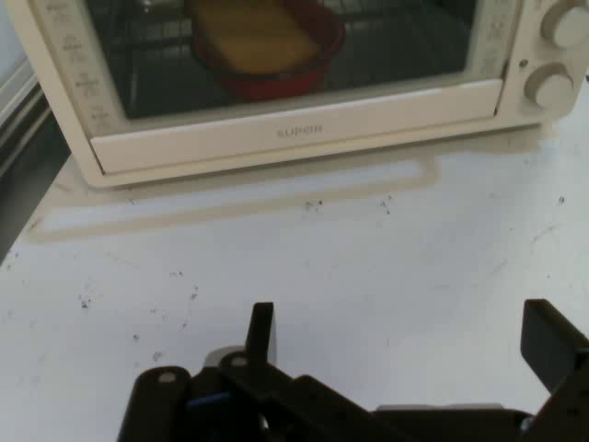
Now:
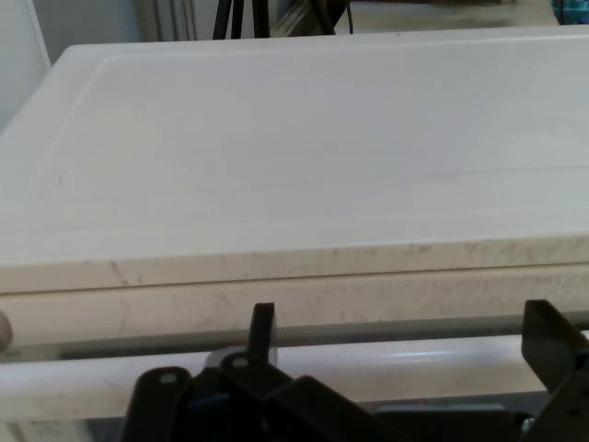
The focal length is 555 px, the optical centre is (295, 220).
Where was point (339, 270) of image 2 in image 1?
out of view
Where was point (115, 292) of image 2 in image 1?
out of view
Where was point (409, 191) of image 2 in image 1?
out of view
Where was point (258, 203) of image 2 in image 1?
out of view
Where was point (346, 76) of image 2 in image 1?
out of view
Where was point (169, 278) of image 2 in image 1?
out of view
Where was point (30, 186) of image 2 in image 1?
out of view
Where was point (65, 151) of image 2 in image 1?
out of view
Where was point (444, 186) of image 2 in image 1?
out of view
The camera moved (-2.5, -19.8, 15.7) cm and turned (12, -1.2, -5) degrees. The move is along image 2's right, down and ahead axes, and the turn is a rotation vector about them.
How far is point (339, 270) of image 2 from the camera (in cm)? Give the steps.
Same point in image 1: out of view, so can't triangulate
Depth ~ 26.5 cm
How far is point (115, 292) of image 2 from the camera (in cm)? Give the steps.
Same point in image 1: out of view, so can't triangulate
Depth ~ 26.3 cm
